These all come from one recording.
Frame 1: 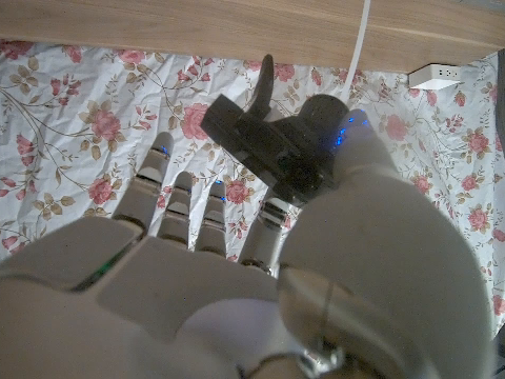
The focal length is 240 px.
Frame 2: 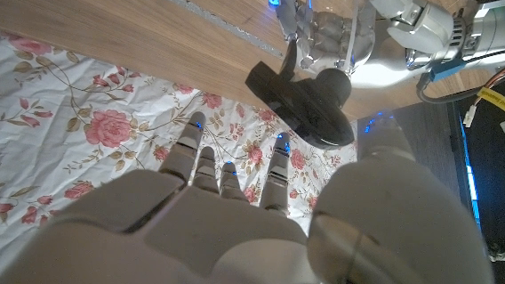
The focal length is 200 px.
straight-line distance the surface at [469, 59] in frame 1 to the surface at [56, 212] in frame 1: 46.5 in
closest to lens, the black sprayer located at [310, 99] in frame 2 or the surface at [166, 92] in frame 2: the black sprayer located at [310, 99] in frame 2
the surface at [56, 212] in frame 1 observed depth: 17.6 in
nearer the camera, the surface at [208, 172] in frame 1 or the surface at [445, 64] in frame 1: the surface at [208, 172] in frame 1
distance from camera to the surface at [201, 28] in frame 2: 15.0 in
